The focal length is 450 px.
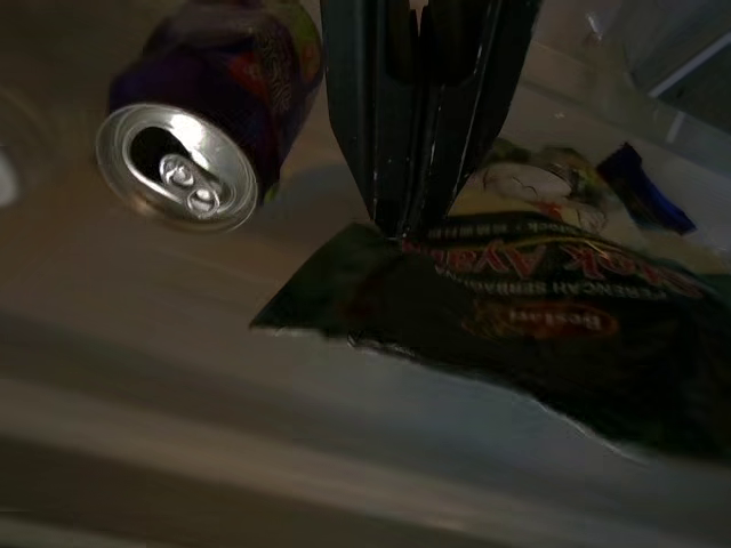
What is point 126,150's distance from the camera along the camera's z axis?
0.14m

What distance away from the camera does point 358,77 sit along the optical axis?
69mm

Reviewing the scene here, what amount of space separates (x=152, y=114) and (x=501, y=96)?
10.4cm

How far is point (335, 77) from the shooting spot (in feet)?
0.23

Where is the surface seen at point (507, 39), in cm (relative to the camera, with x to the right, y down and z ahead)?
(2.0, -3.5, 6.4)

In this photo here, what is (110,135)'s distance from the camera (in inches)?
5.39

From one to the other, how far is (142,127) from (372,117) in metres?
0.09

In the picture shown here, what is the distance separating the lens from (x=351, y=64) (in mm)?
68

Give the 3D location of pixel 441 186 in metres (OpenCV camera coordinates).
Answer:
(0.014, -0.018, 0.085)

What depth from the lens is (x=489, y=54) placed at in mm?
65

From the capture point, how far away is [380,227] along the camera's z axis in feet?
0.32

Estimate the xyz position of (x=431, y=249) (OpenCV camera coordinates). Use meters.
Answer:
(0.019, -0.010, 0.134)

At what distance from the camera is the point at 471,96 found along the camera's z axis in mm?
70

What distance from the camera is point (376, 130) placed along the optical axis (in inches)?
2.98
